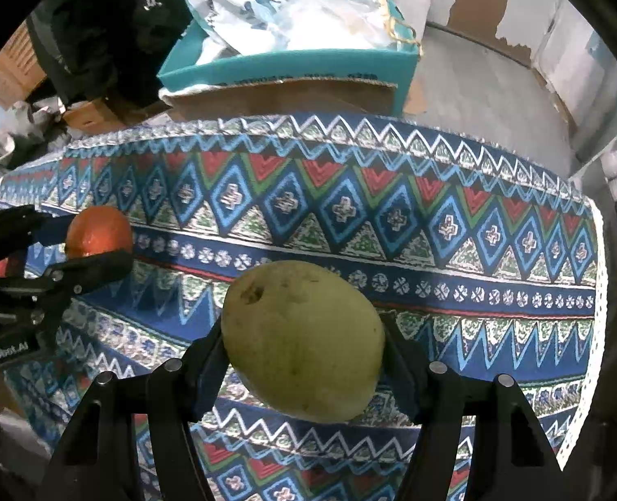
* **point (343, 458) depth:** 12 centimeters.
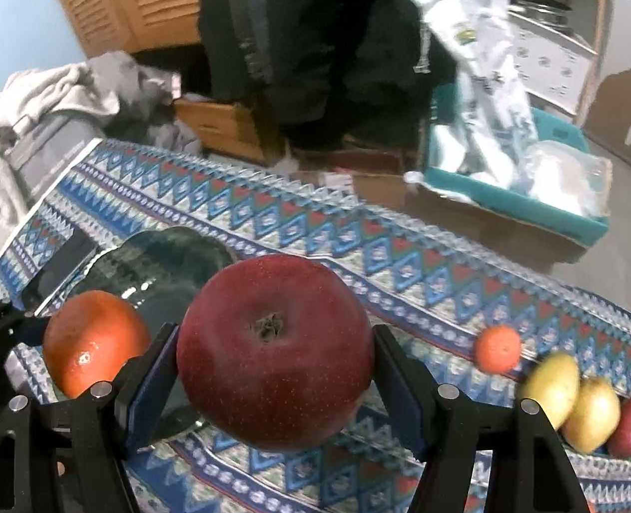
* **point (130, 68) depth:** 63 centimeters.
